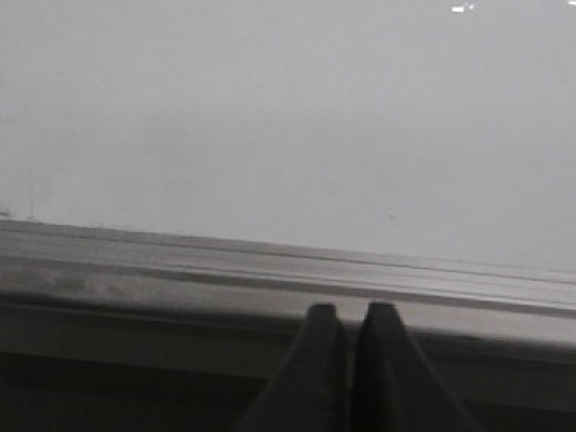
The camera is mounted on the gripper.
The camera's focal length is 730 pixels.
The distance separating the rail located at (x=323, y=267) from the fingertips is 2.8 in.
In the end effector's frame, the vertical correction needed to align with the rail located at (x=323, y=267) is 0.9 in down.
